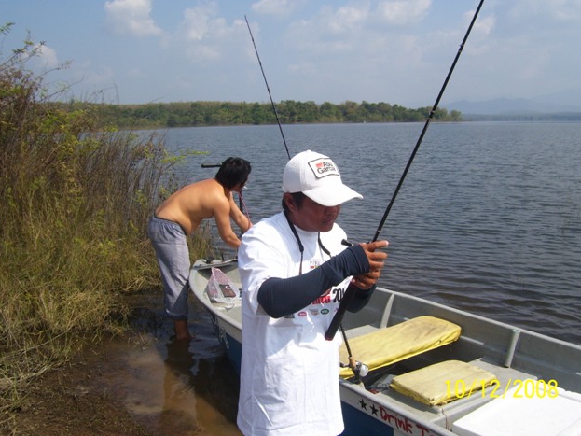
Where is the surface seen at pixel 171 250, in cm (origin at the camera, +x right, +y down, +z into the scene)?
(-117, 32, 567)

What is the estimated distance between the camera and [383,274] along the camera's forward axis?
9.24m

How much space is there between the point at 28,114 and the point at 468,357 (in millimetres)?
5553

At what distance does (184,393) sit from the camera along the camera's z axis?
5042 millimetres

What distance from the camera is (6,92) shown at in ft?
21.1

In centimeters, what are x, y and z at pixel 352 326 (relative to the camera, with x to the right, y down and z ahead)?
(61, 106, 567)

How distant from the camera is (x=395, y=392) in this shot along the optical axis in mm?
3955

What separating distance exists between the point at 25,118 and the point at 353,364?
5.25m

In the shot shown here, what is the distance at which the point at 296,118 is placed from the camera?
4483 centimetres

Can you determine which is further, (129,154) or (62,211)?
(129,154)

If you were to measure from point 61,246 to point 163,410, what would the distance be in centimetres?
231

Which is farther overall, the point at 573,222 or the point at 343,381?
the point at 573,222

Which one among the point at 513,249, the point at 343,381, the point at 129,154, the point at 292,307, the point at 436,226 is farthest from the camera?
the point at 436,226

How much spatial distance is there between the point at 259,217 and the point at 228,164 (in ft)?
24.3

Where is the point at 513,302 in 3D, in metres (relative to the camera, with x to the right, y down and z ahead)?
(3.02, 1.15, 7.86)

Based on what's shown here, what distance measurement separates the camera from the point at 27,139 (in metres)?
6.88

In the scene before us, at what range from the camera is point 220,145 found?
3107cm

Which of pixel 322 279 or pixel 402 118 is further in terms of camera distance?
pixel 402 118

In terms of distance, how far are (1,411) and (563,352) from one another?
3.96 metres

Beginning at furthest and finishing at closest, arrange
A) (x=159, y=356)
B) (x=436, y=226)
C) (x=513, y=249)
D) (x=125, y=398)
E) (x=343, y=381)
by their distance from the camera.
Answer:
(x=436, y=226)
(x=513, y=249)
(x=159, y=356)
(x=125, y=398)
(x=343, y=381)

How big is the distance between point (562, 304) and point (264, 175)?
41.6 feet

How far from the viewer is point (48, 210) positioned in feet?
21.6

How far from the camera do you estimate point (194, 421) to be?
4.59 m
